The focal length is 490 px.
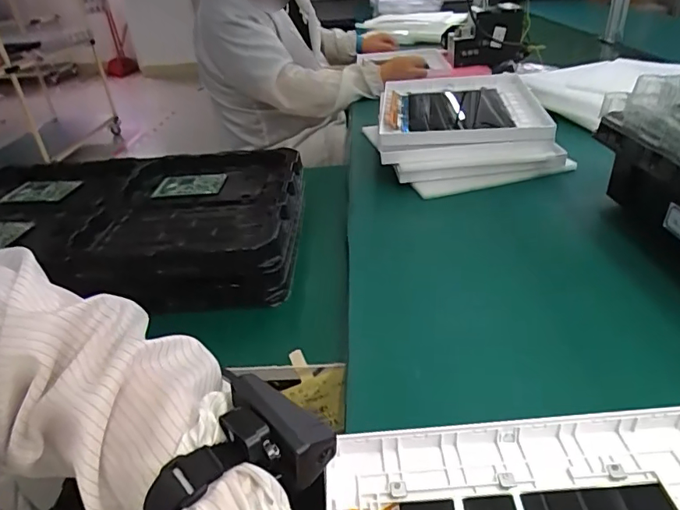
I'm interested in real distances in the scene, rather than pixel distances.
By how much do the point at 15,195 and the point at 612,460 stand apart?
0.808m

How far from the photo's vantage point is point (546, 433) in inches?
13.34

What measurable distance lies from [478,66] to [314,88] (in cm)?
63.2

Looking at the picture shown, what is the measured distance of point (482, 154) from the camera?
75.4cm

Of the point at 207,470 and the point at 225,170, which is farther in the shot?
the point at 225,170

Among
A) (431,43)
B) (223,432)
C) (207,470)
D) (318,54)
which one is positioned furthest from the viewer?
(431,43)

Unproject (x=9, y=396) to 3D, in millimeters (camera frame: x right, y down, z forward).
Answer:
(-186, 80, 276)

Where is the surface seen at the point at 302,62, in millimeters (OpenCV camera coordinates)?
(-112, -581, 1477)

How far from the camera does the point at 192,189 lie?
72.2 cm

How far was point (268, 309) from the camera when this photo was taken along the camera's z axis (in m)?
0.549

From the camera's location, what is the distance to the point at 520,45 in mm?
1398

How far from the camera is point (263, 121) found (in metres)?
1.624

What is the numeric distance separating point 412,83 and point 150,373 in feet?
3.009

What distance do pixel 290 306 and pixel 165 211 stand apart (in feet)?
0.767

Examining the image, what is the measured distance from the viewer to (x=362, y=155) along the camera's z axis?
1015 millimetres

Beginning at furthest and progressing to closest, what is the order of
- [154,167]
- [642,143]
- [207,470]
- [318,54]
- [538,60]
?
[318,54], [538,60], [154,167], [642,143], [207,470]

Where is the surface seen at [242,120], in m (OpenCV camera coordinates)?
(-0.311, -0.431, 1.566)

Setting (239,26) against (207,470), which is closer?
(207,470)

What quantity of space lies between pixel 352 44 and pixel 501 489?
2025 millimetres

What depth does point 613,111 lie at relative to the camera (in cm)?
62.0

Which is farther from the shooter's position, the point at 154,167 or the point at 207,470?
the point at 154,167

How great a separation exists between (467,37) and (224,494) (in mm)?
1624

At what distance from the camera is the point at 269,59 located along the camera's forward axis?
1275 mm
